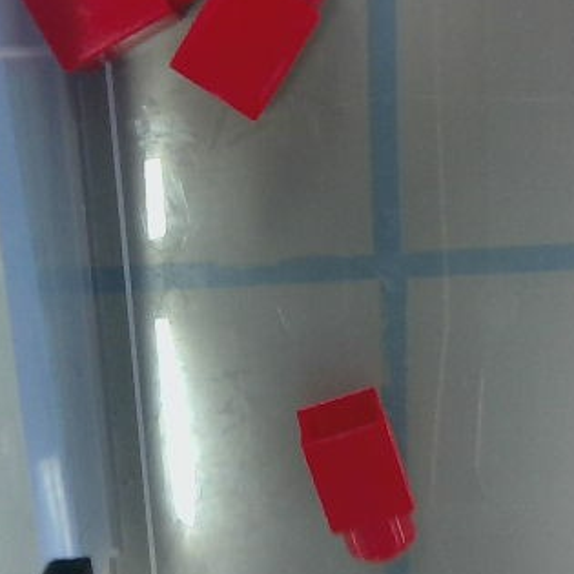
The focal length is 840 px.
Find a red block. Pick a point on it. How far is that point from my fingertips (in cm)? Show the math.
Where the fingertips would meet: pixel (347, 572), depth ≈ 16.0 cm
Red block: pixel (347, 440), depth ≈ 28.4 cm
Forward = object depth − fingertip depth = 28.4 − 16.0 = 12.4 cm
Right of the fingertips ≈ 0.9 cm
Down from the fingertips ≈ 0.0 cm
Distance = √(forward² + right² + down²) = √(12.4² + 0.9² + 0.0²) = 12.4 cm
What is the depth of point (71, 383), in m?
0.29
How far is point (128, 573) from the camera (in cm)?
33.3
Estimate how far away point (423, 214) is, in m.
0.30
